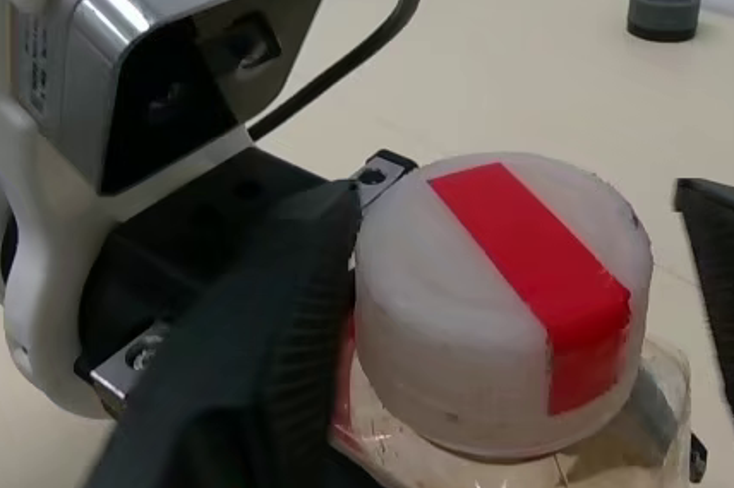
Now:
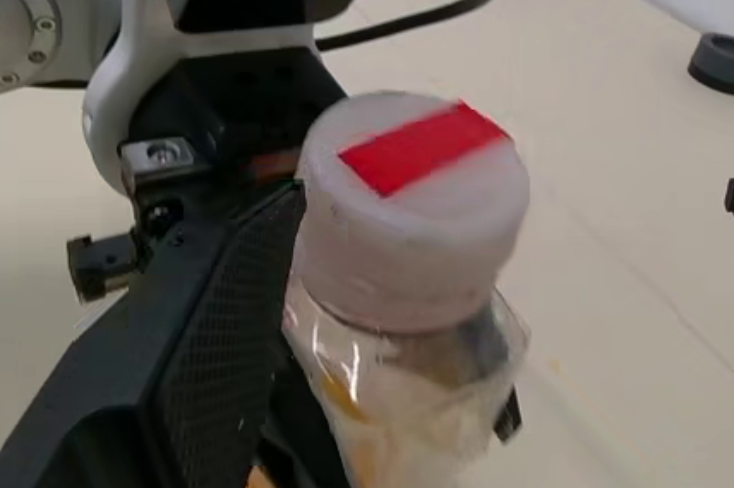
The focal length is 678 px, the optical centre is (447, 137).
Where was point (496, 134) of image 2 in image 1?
moved
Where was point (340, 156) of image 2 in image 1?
moved
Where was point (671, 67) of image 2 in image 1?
[611, 32]
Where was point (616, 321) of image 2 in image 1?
hidden
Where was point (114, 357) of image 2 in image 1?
on the gripper
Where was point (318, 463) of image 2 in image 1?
out of view
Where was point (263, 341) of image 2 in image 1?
on the gripper
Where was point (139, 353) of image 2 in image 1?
on the gripper
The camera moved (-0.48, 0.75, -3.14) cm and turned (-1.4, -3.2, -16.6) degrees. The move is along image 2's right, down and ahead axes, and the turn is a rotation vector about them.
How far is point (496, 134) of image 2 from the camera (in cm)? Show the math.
Same point in image 1: it moved, so can't triangulate
Estimated depth ≈ 13.5 cm
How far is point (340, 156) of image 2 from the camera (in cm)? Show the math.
Same point in image 1: it moved, so can't triangulate
Estimated depth ≈ 12.2 cm
